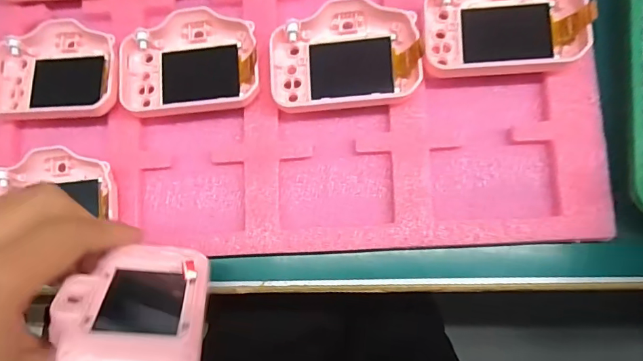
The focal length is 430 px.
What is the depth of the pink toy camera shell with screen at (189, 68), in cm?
26.0
